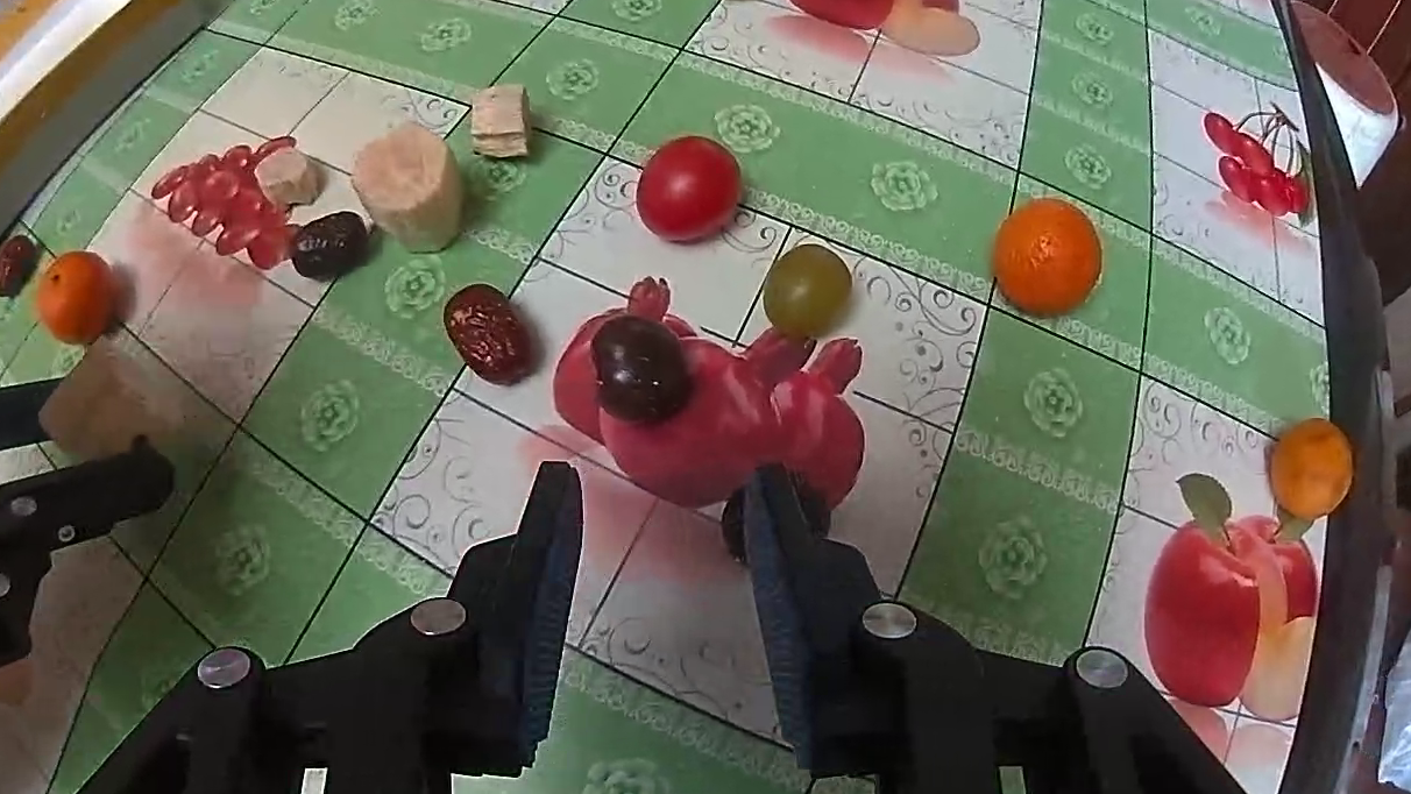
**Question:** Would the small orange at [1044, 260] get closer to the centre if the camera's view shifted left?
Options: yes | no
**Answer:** no

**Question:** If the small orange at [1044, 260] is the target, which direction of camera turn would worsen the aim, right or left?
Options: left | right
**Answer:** left

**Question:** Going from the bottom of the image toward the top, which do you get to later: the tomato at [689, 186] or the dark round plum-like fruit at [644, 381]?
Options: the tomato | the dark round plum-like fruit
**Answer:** the tomato

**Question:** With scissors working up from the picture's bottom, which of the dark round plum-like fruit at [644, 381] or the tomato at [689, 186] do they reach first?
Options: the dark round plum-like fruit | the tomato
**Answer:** the dark round plum-like fruit

